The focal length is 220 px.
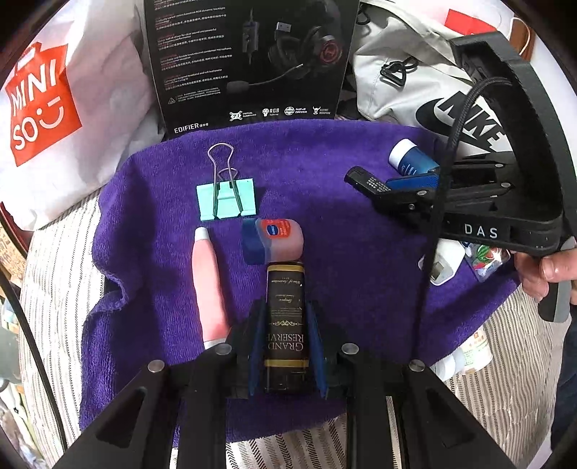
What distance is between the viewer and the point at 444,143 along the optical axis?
195mm

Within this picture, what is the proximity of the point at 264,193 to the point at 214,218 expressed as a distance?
0.146 ft

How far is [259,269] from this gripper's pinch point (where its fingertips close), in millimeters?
29

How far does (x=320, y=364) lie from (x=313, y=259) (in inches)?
3.07

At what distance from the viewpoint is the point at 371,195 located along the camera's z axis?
171 millimetres

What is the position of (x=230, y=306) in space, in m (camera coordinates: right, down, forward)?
(-0.032, 0.033, 0.126)

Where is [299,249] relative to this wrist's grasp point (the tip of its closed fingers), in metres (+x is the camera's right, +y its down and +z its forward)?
(0.008, -0.035, -0.001)

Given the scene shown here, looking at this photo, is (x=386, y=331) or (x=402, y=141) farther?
(x=402, y=141)

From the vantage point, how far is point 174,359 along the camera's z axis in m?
0.107

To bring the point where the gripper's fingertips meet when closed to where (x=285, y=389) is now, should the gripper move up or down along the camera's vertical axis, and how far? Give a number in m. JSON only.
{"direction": "down", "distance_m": 0.035}

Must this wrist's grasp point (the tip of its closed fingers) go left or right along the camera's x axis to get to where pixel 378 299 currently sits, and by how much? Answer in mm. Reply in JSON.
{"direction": "right", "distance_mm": 61}

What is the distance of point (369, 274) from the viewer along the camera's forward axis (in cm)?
14.3

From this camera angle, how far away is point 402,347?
11.8cm

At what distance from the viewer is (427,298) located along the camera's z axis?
0.136m

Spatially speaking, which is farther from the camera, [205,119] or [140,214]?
[205,119]

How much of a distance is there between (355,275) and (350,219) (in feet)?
0.151

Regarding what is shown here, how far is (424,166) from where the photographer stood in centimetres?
16.8

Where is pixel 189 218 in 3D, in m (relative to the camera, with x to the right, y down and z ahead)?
(-0.072, -0.024, 0.154)

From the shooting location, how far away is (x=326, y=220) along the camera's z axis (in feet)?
0.533

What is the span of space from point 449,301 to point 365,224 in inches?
3.69

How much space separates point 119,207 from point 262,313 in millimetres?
122

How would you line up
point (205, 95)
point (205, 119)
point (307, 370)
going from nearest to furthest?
point (307, 370) → point (205, 95) → point (205, 119)

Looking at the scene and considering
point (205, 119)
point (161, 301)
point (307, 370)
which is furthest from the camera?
point (205, 119)

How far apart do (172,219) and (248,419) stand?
0.146 meters

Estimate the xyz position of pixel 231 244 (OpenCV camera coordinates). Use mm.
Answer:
(-36, -4, 147)

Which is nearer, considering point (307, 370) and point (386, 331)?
point (307, 370)

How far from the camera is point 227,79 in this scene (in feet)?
0.553
